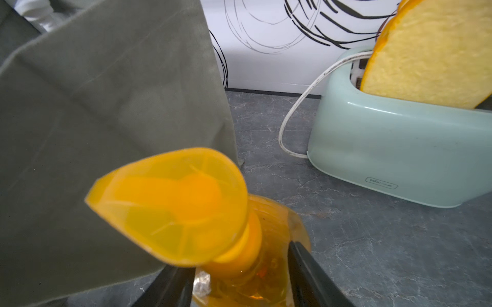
<question>Tell me whether the jaws would still fall short of the mint toaster seen at column 399, row 148 once pushed 7 inches along their axis. Reply YES or NO.</question>
<answer>NO</answer>
<question>How far should the hand move laterally to line up with the mint toaster seen at column 399, row 148? Measure in inches.</question>
<answer>Right 7.4 inches</answer>
